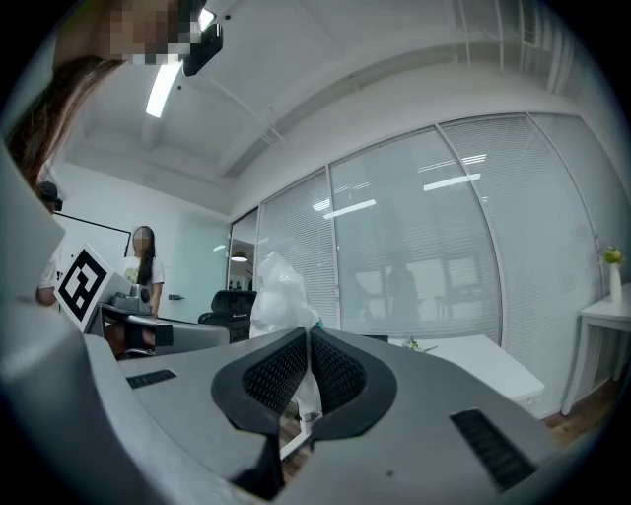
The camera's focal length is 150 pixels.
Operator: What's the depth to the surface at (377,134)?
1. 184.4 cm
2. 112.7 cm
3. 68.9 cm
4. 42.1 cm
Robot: 2
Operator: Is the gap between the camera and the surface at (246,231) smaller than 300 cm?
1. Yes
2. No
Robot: 1
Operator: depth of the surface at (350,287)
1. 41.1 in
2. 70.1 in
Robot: 1
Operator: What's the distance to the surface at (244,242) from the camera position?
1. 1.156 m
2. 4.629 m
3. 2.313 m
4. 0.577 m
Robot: 3
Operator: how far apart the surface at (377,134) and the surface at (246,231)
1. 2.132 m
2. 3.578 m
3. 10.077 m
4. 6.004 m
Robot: 1
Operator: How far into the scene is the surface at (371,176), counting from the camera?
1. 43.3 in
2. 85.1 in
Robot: 1
